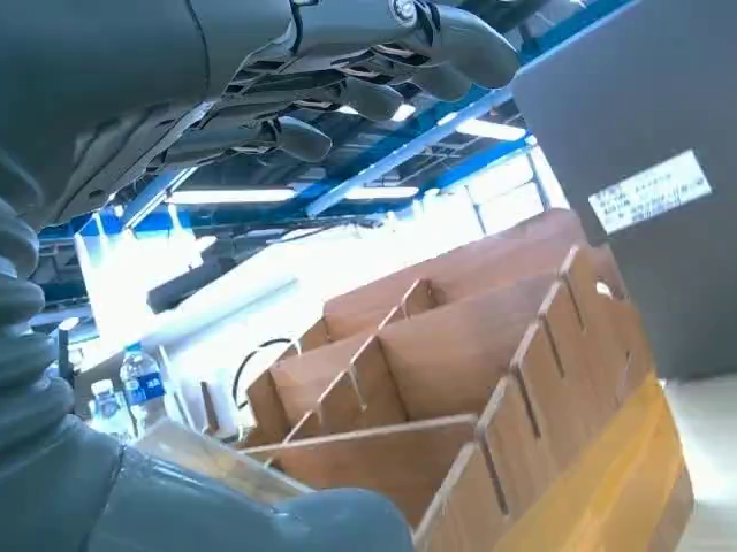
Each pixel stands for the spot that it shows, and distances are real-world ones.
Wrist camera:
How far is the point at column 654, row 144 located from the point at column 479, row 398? 7.6 inches
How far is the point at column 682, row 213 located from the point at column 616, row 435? 7.5 inches
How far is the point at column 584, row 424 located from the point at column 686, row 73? 8.7 inches
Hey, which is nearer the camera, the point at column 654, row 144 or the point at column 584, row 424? the point at column 584, row 424
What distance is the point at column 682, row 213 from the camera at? 11.5 inches
